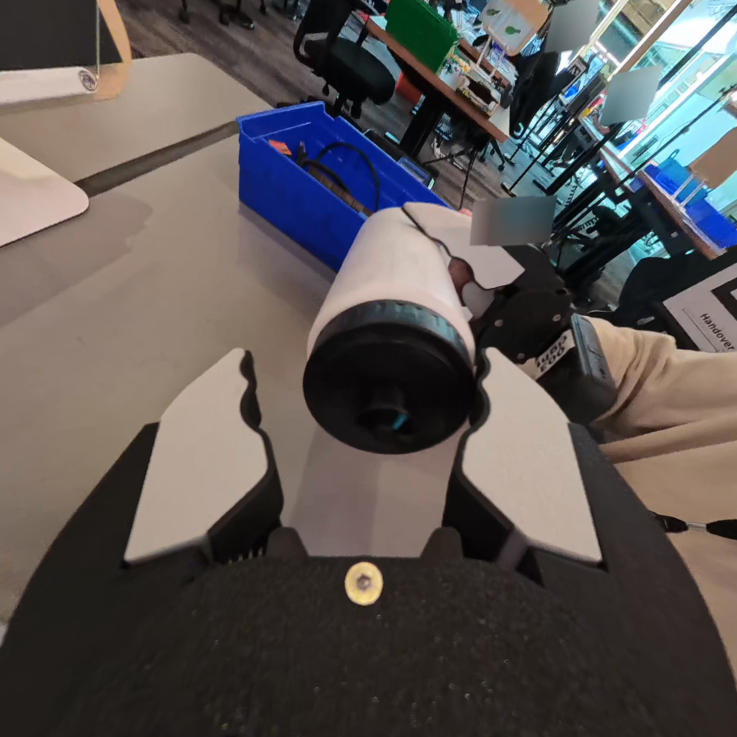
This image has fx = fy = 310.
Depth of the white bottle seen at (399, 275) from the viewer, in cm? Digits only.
12.6
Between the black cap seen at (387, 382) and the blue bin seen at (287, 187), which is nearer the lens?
black cap
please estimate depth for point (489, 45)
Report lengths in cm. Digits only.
195.6
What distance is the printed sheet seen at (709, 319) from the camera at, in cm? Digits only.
60.5
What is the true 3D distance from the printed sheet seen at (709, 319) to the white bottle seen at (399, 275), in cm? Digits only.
81.4
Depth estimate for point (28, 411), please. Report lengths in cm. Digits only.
22.9
